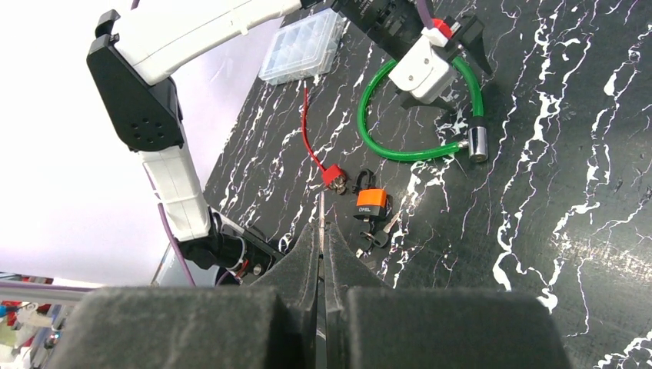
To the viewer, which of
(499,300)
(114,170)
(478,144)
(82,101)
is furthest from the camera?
(114,170)

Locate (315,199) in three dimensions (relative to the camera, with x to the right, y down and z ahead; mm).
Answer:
(-19, 20, 585)

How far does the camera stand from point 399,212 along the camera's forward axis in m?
0.467

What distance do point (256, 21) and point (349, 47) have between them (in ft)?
1.230

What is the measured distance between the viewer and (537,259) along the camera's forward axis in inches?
13.45

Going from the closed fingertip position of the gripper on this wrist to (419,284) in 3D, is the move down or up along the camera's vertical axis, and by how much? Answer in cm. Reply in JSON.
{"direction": "down", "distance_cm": 10.2}

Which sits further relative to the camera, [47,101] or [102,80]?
[47,101]

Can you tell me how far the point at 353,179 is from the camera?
545 millimetres

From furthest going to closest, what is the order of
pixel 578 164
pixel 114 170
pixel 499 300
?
1. pixel 114 170
2. pixel 578 164
3. pixel 499 300

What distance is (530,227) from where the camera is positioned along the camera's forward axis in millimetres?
356

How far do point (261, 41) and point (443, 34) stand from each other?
71.0 cm

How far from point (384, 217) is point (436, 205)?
75mm

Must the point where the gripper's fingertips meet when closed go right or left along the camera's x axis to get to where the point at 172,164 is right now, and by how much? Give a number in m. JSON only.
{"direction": "left", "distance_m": 0.187}

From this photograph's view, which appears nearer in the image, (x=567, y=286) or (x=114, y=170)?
(x=567, y=286)

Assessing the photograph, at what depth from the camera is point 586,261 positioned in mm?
315

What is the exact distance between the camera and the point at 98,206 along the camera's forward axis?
761 millimetres

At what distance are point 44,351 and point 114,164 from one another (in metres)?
0.812

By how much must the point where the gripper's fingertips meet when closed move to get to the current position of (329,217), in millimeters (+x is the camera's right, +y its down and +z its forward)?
(13, 32, 399)

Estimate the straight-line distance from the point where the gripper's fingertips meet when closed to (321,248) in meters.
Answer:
0.038

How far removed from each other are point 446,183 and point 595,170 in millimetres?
155

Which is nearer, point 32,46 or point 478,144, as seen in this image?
point 478,144

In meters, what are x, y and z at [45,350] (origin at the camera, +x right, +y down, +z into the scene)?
(-0.927, 0.536, 1.089)

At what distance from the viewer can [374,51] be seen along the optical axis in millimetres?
619

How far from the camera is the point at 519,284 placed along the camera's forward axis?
0.344m

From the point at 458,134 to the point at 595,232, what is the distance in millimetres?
193

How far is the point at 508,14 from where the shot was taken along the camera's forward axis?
0.461 metres

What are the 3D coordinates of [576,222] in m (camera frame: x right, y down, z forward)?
(0.251, 0.035, 0.331)
